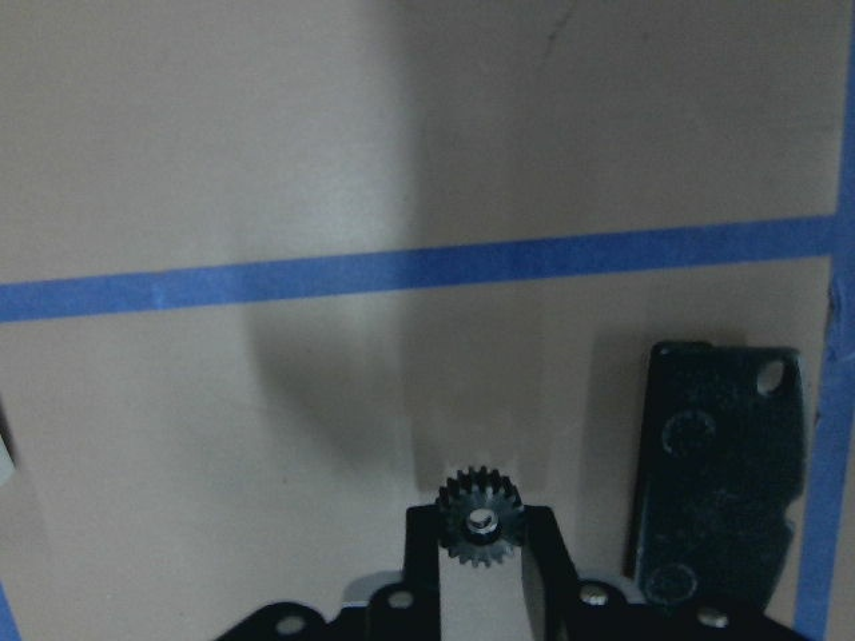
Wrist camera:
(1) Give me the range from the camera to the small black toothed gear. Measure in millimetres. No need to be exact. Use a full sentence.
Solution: The small black toothed gear lies at roughly 152 mm from the camera.
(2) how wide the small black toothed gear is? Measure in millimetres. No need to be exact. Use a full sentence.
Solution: To fit around the small black toothed gear, the fingers should spread 20 mm.
